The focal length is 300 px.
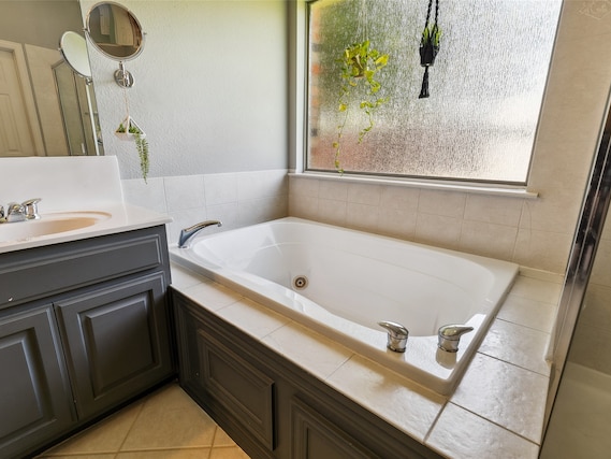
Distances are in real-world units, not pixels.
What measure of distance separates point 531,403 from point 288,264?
1509 mm

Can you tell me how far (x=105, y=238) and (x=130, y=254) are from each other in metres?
0.11

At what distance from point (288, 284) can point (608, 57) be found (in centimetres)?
185

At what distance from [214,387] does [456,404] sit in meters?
0.90

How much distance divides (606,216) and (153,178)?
5.99 ft

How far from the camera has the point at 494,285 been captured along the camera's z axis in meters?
1.29

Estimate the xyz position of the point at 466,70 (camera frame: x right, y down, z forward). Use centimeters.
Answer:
(85, -84, 161)

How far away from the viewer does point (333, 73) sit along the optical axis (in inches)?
84.3

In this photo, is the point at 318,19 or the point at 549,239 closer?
the point at 549,239

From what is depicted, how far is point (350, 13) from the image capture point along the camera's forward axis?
1.98m

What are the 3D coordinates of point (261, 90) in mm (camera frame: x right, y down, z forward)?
(-305, -952, 2077)

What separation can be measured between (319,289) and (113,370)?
3.88 ft

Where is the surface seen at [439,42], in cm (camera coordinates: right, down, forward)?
(73, -101, 166)

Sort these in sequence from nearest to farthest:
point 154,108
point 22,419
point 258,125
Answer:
1. point 22,419
2. point 154,108
3. point 258,125

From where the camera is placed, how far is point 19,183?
1248mm

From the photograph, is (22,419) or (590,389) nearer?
(22,419)

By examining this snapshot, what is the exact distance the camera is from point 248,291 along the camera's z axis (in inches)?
47.8

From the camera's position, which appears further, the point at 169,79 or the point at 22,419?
the point at 169,79

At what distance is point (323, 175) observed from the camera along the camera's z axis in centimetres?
218

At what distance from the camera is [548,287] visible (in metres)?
1.36

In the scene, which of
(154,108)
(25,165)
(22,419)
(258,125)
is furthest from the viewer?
(258,125)

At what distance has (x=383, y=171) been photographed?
1.99m

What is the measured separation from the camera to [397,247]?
173 cm
